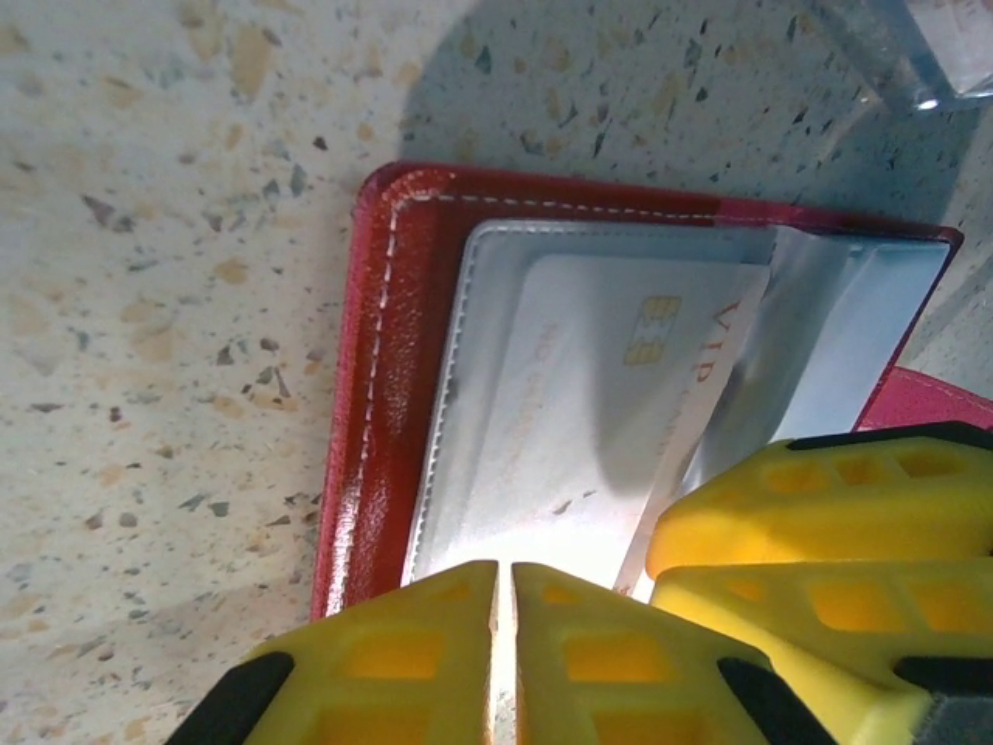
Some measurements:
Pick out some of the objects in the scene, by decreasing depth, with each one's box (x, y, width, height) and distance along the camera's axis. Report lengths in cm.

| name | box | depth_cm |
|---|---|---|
| clear plastic container | [808, 0, 185, 112] | 9.7 |
| white plastic card | [408, 222, 366, 363] | 8.6 |
| red leather card holder | [312, 163, 650, 455] | 6.2 |

